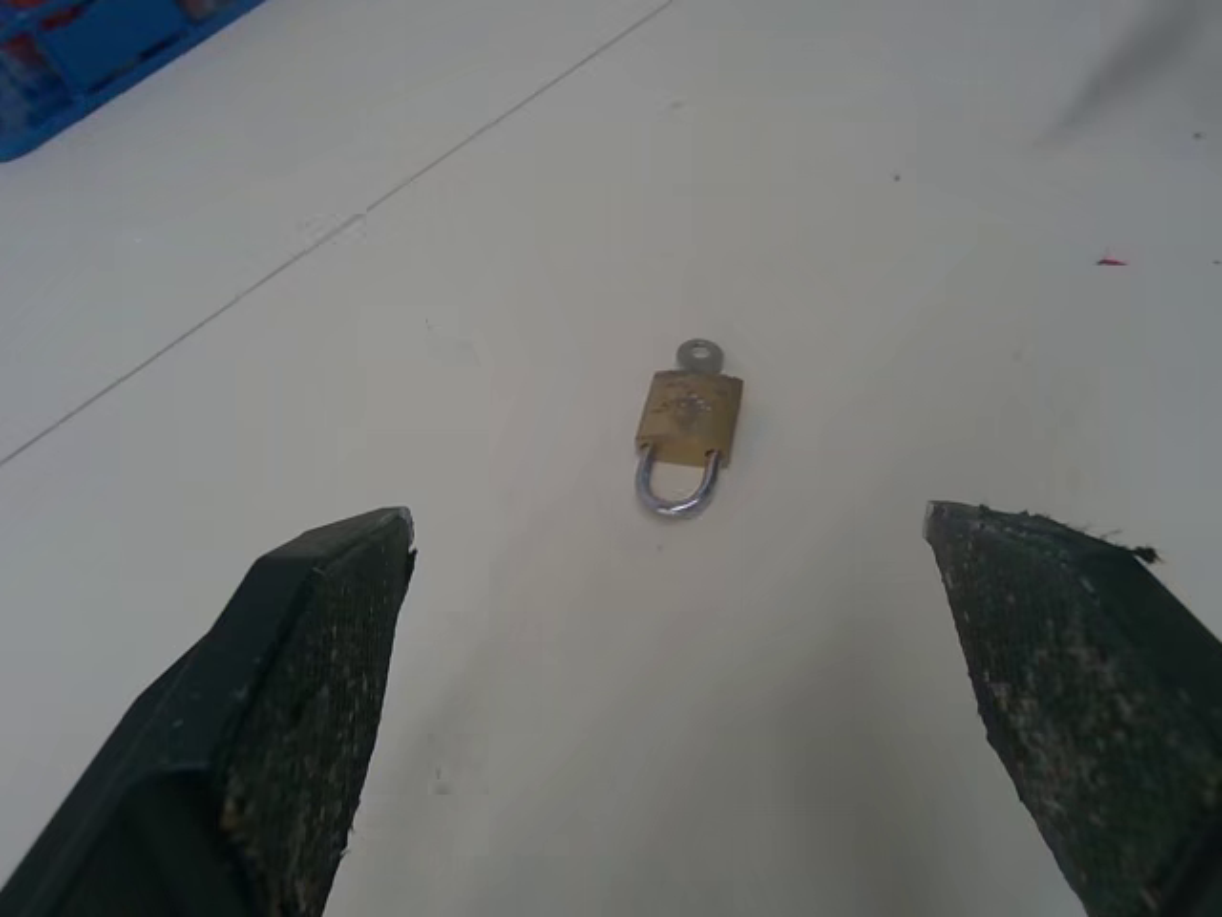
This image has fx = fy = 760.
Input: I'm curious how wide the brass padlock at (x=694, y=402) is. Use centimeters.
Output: approximately 2.3 cm
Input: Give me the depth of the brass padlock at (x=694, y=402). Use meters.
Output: approximately 0.190 m
